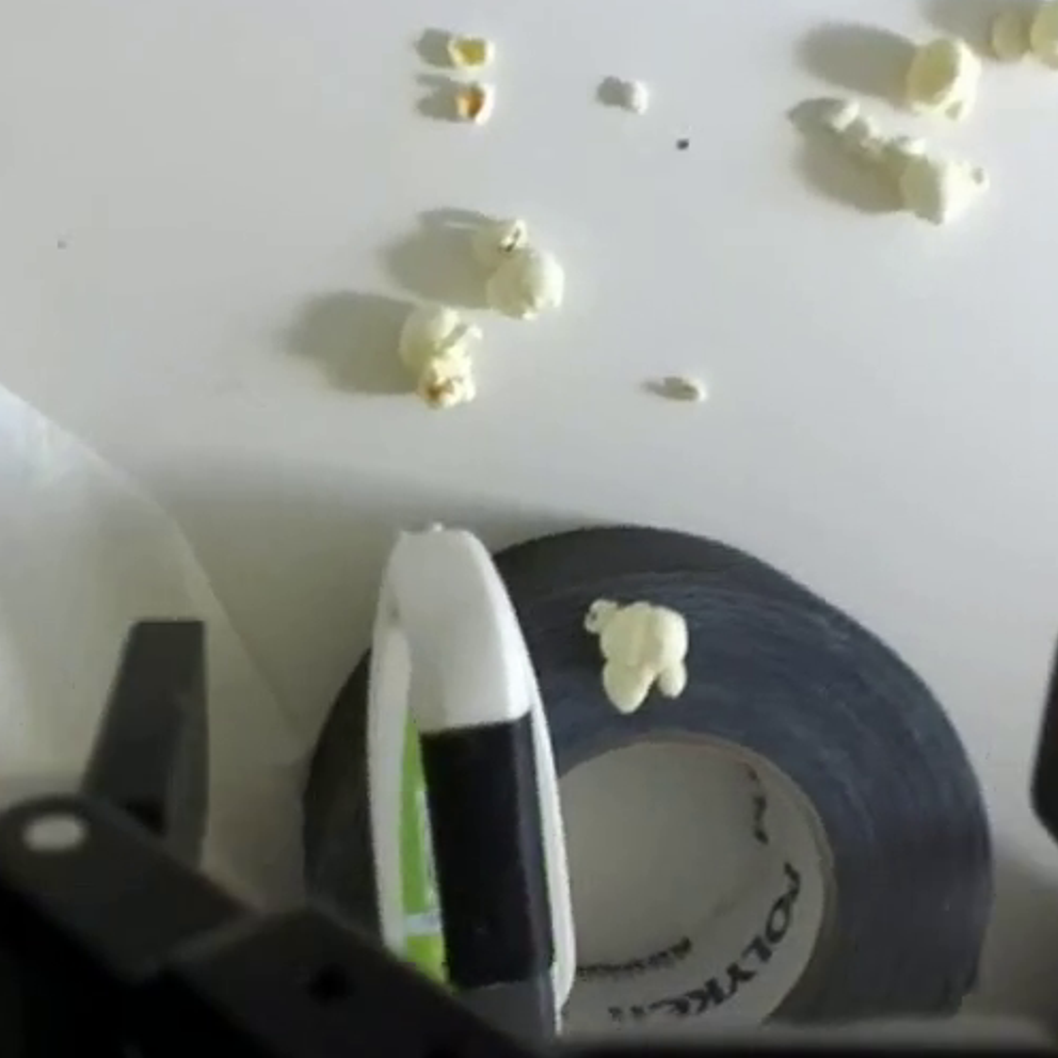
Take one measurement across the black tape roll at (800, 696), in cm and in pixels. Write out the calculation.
Physical size ≈ 13.7 cm
Edges: (568, 533), (971, 985)
Size in the image = √((971 - 568)² + (985 - 533)²) = 606 px
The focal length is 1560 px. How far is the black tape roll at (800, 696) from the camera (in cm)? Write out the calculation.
Depth = focal length · physical size / size in the image = 1560 · 13.7 / 606 = 35.3 cm
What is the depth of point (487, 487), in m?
0.377
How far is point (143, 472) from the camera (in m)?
0.373
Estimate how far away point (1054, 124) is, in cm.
37.0
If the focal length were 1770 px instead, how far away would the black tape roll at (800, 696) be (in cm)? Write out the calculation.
Depth = focal length · physical size / size in the image = 1770 · 13.7 / 606 = 40.0 cm
